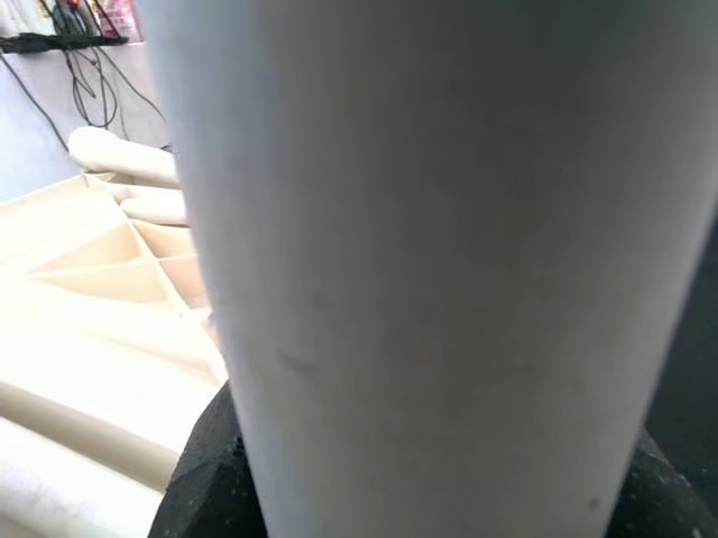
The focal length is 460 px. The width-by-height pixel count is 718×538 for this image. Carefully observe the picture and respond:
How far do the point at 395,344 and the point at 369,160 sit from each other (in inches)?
0.77

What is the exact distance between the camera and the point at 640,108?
1.59 inches

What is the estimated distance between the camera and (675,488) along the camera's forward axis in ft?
0.20

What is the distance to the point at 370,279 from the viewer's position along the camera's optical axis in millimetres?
46

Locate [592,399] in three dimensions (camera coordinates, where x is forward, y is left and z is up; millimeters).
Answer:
(53, -27, -16)

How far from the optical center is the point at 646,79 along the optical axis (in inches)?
1.56

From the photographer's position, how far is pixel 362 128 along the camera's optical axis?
0.136ft

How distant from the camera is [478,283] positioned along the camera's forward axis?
4.5 centimetres

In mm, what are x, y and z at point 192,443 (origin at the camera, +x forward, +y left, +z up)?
(68, 25, -27)

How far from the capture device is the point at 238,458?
0.06 meters

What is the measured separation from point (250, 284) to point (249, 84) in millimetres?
21

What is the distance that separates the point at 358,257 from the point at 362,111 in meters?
0.01

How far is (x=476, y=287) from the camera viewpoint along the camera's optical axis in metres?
0.04

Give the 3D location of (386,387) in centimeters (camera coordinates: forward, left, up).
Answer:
(5.1, -0.3, -1.4)

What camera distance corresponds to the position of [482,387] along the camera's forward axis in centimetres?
5.0

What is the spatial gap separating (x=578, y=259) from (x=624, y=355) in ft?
0.05
